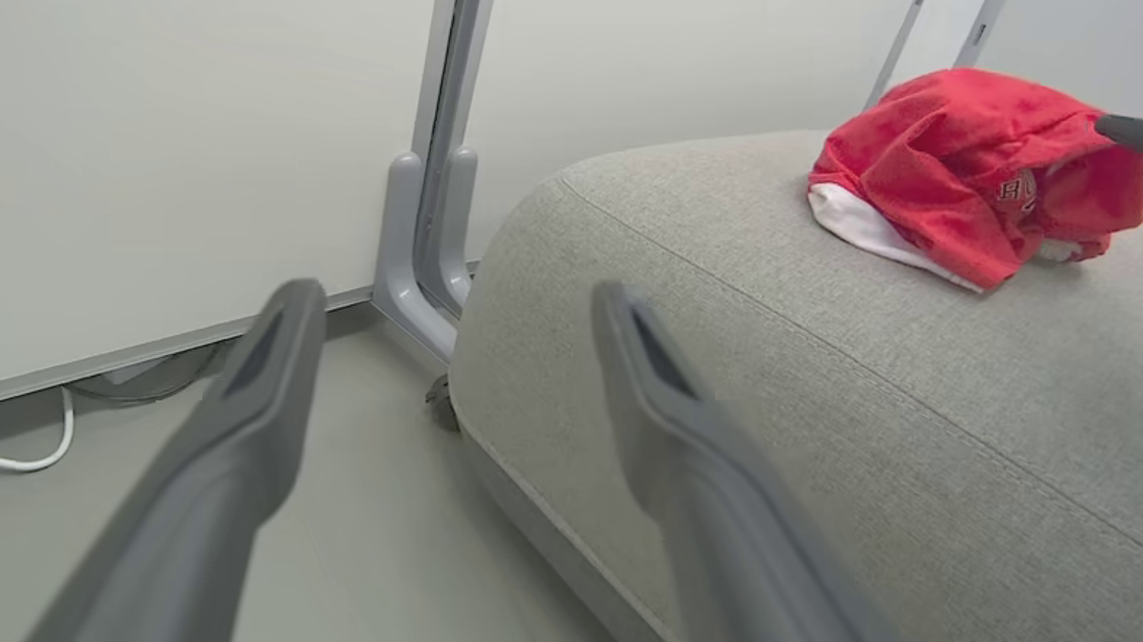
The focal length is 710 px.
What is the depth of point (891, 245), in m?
0.416
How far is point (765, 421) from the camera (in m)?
0.372
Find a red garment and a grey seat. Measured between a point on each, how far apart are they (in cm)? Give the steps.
Red garment: pixel (977, 157), depth ≈ 39.7 cm
Grey seat: pixel (1094, 452), depth ≈ 30.1 cm
Difference in the image plane ≈ 14.2 cm
Depth difference = 39.7 − 30.1 = 9.6 cm
Total distance = √(difference in the image plane² + depth difference²) = √(14.2² + 9.6²) = 17.1 cm
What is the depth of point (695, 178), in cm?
50.0
